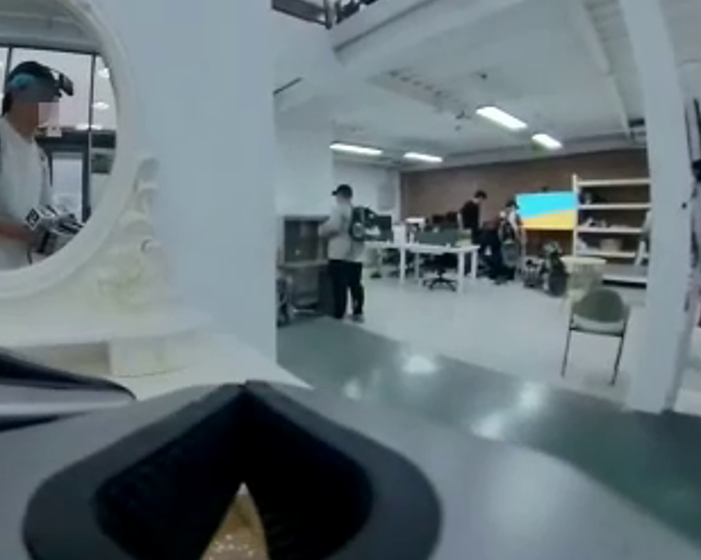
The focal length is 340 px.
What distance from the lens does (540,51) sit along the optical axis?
8.980 feet

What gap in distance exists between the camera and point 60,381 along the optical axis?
0.352 ft

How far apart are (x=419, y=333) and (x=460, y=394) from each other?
122.1 centimetres

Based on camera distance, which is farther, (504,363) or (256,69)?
(504,363)

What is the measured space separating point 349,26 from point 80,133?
2978 millimetres

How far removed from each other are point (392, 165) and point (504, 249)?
217.4cm

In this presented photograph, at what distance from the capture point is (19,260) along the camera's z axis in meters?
0.459

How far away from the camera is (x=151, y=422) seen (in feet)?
0.249

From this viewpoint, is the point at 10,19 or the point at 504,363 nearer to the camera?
the point at 10,19

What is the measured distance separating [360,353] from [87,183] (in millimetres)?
2607

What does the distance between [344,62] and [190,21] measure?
266.0 cm

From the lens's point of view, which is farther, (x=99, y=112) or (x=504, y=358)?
(x=504, y=358)

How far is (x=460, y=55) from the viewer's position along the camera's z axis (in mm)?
2913

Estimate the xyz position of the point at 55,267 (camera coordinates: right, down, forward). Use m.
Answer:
(-0.530, 0.000, 0.483)

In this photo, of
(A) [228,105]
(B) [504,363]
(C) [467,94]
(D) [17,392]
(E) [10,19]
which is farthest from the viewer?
(C) [467,94]

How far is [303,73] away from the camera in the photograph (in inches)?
114.06

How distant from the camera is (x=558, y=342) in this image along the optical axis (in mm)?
3209

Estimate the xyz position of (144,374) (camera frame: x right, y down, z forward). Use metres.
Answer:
(-0.355, 0.185, 0.544)

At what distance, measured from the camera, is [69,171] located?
502 millimetres

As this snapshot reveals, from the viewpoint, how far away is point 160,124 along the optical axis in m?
0.596

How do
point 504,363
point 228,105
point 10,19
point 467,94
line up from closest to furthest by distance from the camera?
point 10,19
point 228,105
point 504,363
point 467,94

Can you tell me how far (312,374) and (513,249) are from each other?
164.36 inches

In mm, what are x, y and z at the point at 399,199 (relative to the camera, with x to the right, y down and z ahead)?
(799, -1249, 5454)
